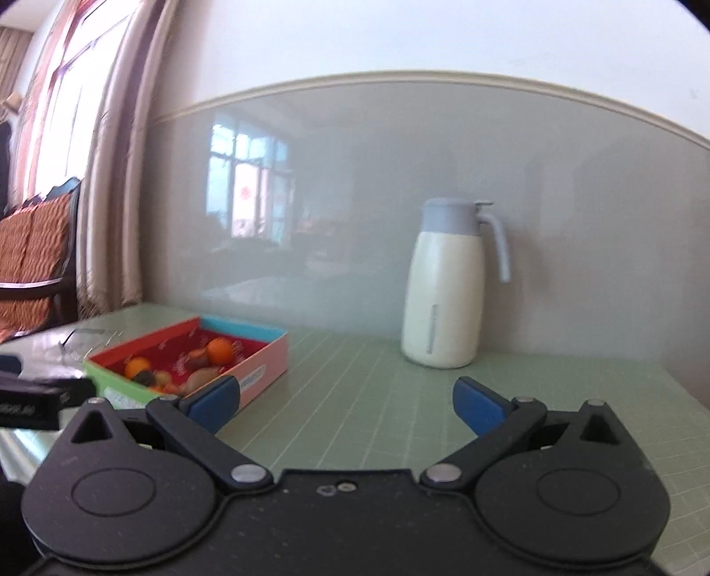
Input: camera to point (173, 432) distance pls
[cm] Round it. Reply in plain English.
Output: The camera is 7 cm from point (173, 432).
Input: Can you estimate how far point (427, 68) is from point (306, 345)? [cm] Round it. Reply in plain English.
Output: Looks like 61 cm.
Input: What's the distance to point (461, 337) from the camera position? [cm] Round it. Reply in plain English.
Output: Point (461, 337) sits about 49 cm away.
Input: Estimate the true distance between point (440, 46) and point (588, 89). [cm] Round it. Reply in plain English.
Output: Estimated: 33 cm.
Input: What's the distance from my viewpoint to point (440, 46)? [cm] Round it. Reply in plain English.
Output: Maybe 52 cm.
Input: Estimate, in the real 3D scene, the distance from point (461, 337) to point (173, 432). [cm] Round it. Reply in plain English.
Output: 47 cm or so.
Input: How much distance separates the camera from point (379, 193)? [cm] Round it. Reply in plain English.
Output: Its depth is about 61 cm.
